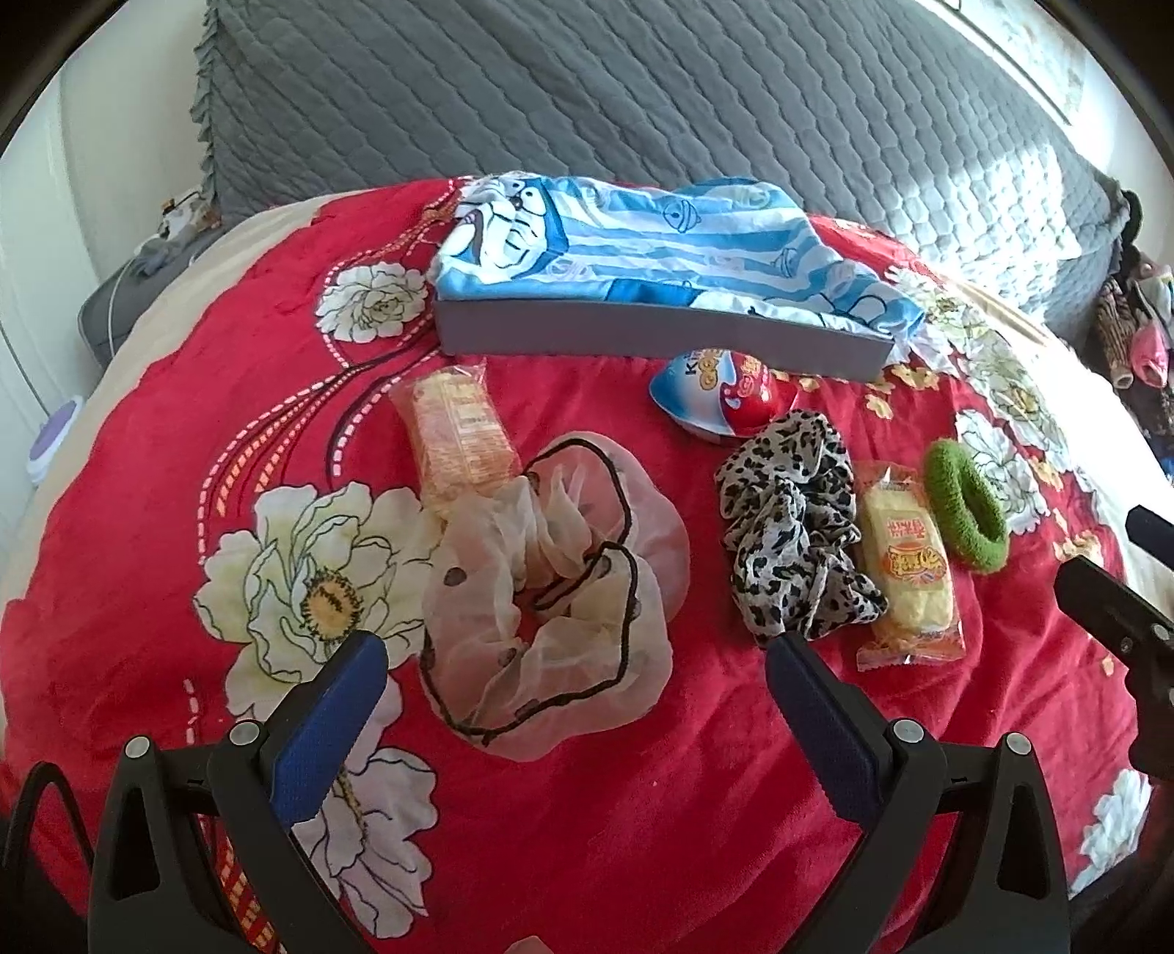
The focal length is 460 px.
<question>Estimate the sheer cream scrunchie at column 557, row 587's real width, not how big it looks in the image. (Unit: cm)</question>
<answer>The true width of the sheer cream scrunchie at column 557, row 587 is 8.0 cm.</answer>
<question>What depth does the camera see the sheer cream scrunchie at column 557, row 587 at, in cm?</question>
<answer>From the lens, the sheer cream scrunchie at column 557, row 587 is about 15.9 cm away.</answer>
